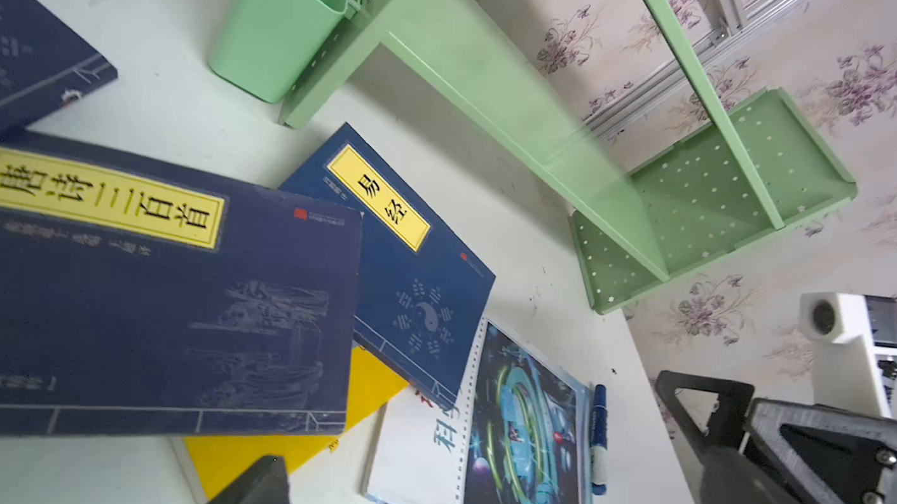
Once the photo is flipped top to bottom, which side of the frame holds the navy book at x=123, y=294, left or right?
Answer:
left
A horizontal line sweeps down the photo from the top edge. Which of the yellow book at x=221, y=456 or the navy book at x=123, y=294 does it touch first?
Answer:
the navy book
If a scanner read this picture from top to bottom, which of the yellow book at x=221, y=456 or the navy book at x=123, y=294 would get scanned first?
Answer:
the navy book
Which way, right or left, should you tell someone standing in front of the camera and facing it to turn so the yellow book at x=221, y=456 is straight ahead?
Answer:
right
